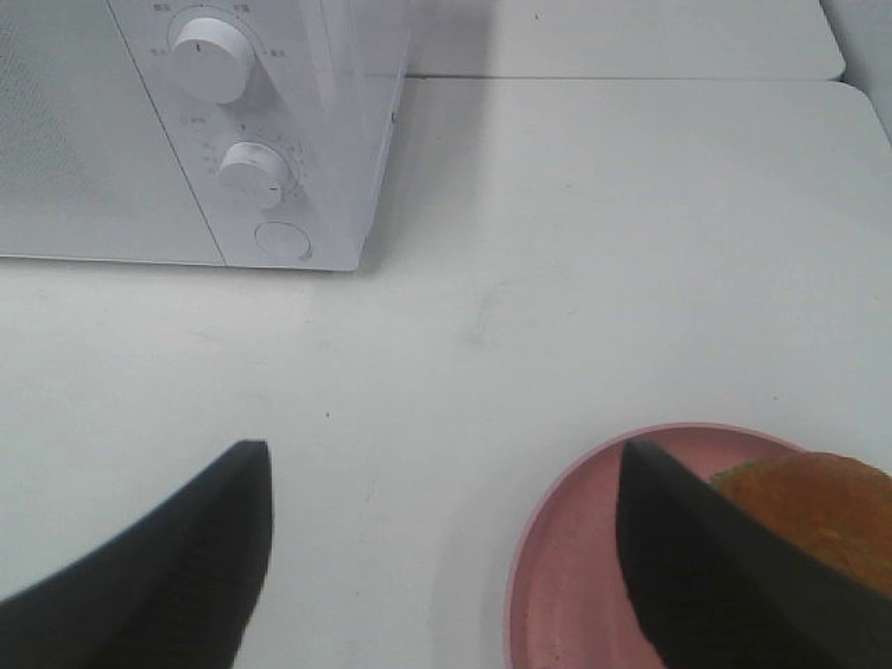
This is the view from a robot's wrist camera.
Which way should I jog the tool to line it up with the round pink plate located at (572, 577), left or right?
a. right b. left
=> a.
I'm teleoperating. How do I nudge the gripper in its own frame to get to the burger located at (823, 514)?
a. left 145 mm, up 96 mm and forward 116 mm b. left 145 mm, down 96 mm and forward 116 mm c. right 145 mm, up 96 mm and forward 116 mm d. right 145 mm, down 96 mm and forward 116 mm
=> d.
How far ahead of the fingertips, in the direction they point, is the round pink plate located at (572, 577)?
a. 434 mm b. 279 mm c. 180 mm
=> c.
